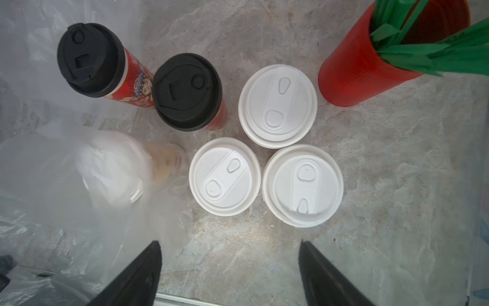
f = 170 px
Query: If the picture were mirrored vertically, on which side of the white-lidded cup at column 277, row 106 would the black-lidded red cup at column 187, row 87 show up, left or right?
Result: Left.
Query: Sweeping the gripper from the image's right edge toward its left edge, which object does it meet first, the white-lidded cup at column 277, row 106 or the black-lidded red cup at column 187, row 87?
Result: The white-lidded cup.
Query: A horizontal line sweeps up the photo from the bottom edge. Which of the black-lidded red cup at column 187, row 87 or the white lid at column 303, row 177 does it touch first?
Result: The white lid.
